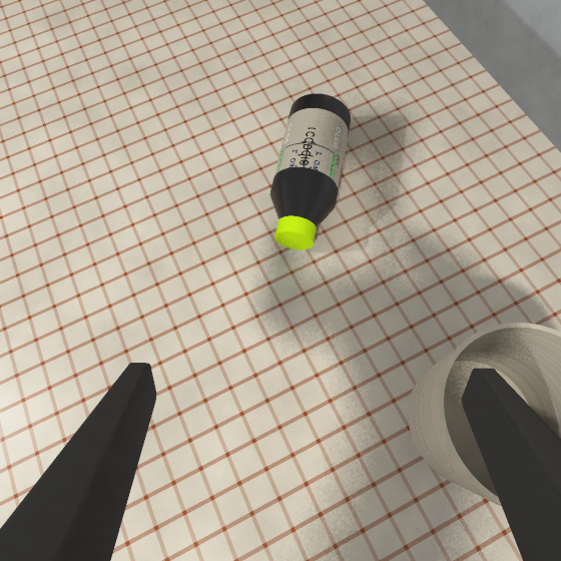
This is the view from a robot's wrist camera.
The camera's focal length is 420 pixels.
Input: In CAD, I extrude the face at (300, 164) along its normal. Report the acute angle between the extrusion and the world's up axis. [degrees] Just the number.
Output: 11
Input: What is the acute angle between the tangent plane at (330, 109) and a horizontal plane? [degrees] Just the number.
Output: 20
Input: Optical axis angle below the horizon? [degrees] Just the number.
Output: 69
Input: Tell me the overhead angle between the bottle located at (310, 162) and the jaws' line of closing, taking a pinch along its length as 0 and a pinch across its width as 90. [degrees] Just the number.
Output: 79
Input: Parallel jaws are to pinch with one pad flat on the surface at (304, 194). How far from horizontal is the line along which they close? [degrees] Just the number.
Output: 60
